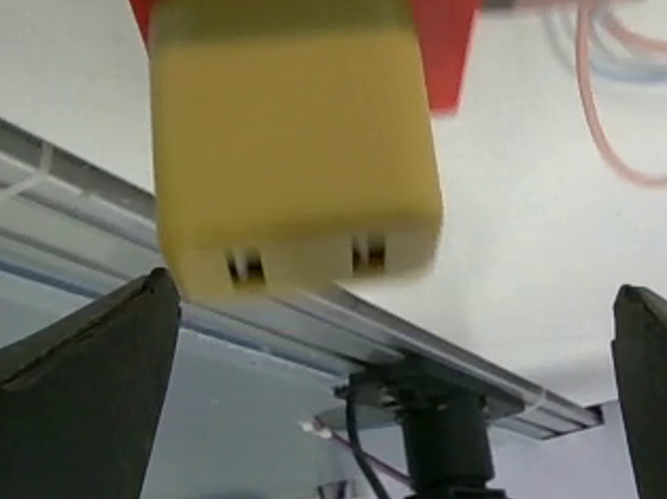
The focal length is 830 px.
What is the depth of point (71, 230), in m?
0.316
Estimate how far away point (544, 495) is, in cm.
85.7
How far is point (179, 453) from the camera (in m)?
0.689
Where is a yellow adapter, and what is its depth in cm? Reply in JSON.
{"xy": [292, 119], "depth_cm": 11.8}
